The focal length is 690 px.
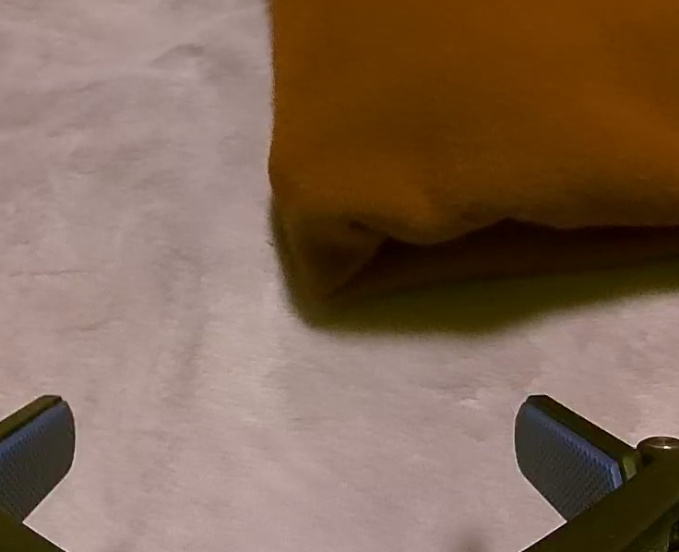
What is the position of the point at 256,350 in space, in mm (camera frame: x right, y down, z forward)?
(-29, 26, 241)

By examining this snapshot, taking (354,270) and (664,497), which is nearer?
(664,497)

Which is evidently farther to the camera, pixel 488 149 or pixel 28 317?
pixel 28 317

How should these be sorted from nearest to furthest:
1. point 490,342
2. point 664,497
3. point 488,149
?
point 664,497, point 488,149, point 490,342

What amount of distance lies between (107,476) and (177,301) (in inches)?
2.78

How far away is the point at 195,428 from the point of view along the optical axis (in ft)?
0.748

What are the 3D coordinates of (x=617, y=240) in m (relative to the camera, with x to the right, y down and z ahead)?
(0.101, -0.012, 0.236)

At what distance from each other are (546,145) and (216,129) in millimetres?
148

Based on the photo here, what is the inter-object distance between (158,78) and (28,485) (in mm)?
243

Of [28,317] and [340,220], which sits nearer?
[340,220]

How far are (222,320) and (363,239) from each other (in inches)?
2.56

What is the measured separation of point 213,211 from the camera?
272 mm

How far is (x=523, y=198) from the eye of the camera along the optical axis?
20.5 cm

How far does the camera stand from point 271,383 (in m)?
0.235

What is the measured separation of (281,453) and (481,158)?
114 millimetres

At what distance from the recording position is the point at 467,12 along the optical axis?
23.9 centimetres

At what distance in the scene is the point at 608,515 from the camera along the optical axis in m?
0.080

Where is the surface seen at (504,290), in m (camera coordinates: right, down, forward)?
(0.059, 0.005, 0.246)

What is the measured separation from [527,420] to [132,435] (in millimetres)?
144

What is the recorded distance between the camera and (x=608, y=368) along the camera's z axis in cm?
22.9

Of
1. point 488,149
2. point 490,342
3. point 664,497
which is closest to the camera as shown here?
point 664,497

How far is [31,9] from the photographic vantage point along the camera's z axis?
0.350 metres

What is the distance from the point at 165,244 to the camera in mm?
266
